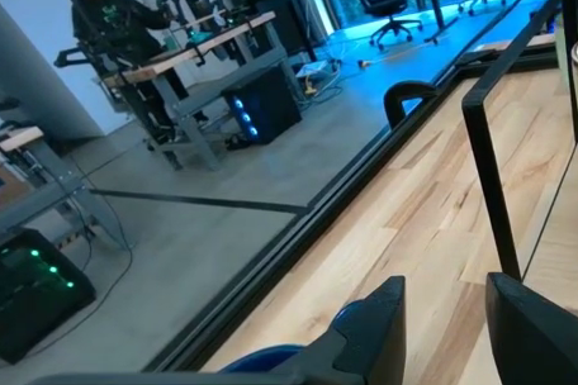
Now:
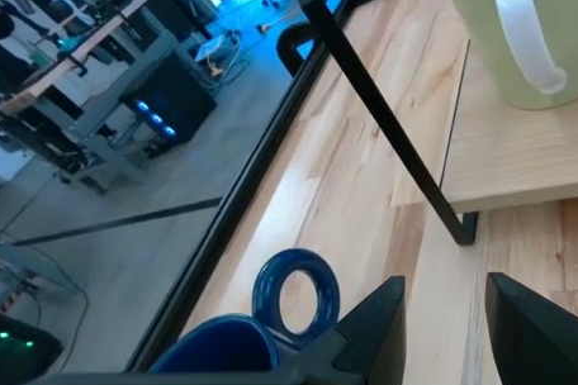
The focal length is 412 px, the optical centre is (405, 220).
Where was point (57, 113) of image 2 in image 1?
[168, 91]
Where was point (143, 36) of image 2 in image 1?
[260, 45]
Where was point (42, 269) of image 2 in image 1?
[105, 220]
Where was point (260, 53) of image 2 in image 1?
[353, 85]
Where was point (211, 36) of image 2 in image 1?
[315, 58]
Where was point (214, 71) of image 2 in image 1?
[309, 90]
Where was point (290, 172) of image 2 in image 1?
[369, 215]
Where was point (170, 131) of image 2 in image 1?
[254, 131]
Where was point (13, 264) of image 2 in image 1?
[83, 208]
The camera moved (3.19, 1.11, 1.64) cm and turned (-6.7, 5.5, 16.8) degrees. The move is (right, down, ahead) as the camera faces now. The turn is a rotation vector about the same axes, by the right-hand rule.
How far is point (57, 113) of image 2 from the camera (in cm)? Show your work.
Match in image 1: (168, 91)
Lens distortion: small
With the camera's turn undone = (168, 91) rotated by (6.7, -5.5, -16.8) degrees = (64, 115)
Parallax in x = 64 - 57 = 7 px, too small to triangulate
Estimated depth ≈ 268.6 cm
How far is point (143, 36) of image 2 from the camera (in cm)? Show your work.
Match in image 1: (260, 45)
Lens distortion: small
With the camera's turn undone = (260, 45) rotated by (6.7, -5.5, -16.8) degrees = (148, 38)
Parallax in x = 148 - 143 = 5 px, too small to triangulate
Estimated depth ≈ 338.6 cm
